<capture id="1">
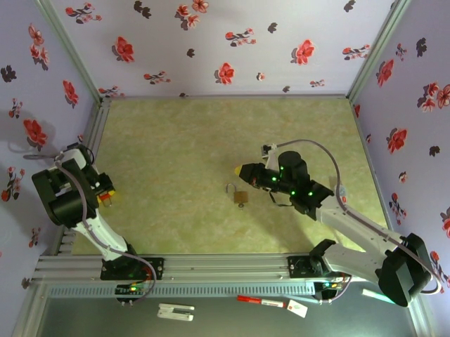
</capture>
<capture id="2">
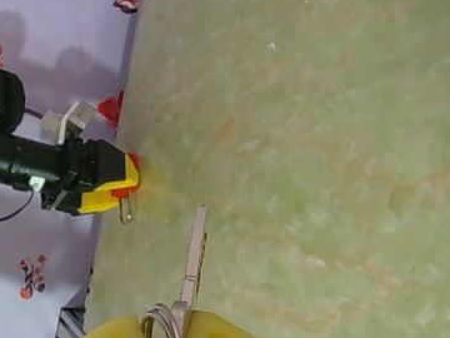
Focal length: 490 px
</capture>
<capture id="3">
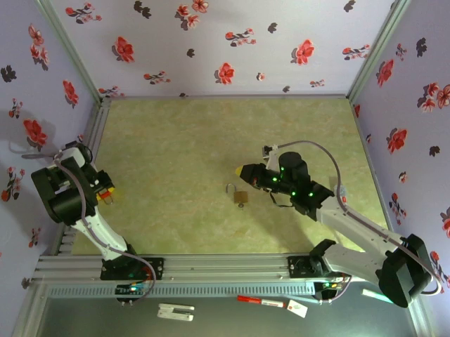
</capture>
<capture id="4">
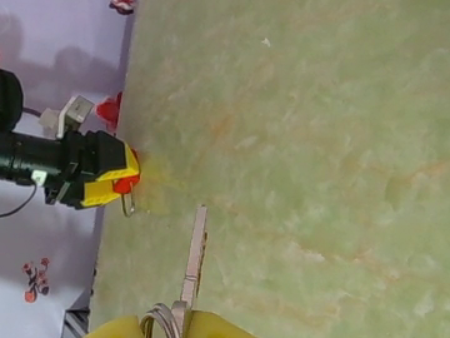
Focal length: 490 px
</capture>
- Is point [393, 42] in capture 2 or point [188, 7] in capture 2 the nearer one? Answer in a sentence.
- Checking point [393, 42] in capture 2 against point [188, 7] in capture 2, the one with less depth is point [393, 42] in capture 2.
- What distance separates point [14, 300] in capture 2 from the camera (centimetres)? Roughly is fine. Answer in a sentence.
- The camera sees point [14, 300] in capture 2 at a depth of 70 cm.
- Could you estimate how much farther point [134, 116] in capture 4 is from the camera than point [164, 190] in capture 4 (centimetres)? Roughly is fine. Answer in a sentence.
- From the camera, point [134, 116] in capture 4 is more distant than point [164, 190] in capture 4 by 10 cm.
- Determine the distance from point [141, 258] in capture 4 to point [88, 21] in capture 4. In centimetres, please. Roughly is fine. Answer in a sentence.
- The actual distance between point [141, 258] in capture 4 and point [88, 21] in capture 4 is close to 40 cm.
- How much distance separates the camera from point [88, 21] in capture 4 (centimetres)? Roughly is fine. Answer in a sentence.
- Point [88, 21] in capture 4 appears at a camera distance of 74 cm.
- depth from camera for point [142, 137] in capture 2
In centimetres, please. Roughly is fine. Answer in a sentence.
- Point [142, 137] in capture 2 sits 61 cm from the camera.
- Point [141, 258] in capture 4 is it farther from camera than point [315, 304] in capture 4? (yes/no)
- yes
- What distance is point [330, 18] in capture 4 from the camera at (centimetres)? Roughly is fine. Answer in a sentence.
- Looking through the camera, point [330, 18] in capture 4 is about 37 cm away.
